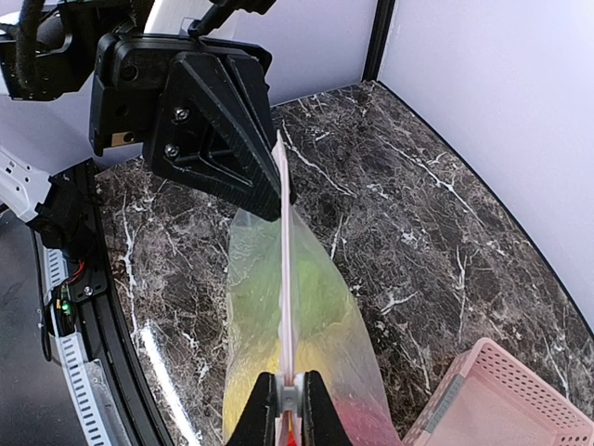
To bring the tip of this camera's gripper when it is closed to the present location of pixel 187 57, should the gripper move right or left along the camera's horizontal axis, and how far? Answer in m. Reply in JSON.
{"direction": "left", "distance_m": 0.043}

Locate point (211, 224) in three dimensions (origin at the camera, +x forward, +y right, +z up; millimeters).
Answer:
(504, -125, -1)

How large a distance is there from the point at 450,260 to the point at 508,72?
1.211ft

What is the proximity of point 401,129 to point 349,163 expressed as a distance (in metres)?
0.173

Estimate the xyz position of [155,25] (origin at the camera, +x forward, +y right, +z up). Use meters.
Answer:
(0.123, -0.064, 0.095)

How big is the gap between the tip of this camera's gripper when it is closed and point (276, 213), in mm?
68

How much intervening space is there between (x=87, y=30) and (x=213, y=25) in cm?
11.8

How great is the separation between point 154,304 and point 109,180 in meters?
0.277

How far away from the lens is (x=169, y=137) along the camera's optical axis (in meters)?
0.140

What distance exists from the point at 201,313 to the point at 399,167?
441mm

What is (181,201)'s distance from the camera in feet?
1.727

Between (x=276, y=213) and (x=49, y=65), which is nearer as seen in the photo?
(x=276, y=213)

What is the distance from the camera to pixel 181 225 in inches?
19.72

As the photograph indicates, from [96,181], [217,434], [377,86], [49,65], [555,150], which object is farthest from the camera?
[377,86]

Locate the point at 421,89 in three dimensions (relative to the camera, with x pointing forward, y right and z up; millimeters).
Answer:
(659, 314, 315)

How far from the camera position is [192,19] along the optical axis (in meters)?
0.132

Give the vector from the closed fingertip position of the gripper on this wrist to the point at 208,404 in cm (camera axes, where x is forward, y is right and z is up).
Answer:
(26.7, -10.5, -18.4)

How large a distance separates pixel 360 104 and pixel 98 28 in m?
0.610

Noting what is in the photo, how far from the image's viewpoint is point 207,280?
0.455m

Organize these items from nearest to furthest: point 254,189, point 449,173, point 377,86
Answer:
point 254,189 → point 449,173 → point 377,86

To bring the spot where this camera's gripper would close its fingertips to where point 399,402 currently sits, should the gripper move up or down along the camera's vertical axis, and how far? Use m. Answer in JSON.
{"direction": "down", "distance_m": 0.191}

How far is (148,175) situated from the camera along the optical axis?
55.5cm

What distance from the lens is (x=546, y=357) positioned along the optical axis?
389 mm

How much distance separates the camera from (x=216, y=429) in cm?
34.4

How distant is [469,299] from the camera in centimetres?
44.7

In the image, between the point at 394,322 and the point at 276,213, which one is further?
the point at 394,322

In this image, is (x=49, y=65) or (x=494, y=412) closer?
(x=49, y=65)
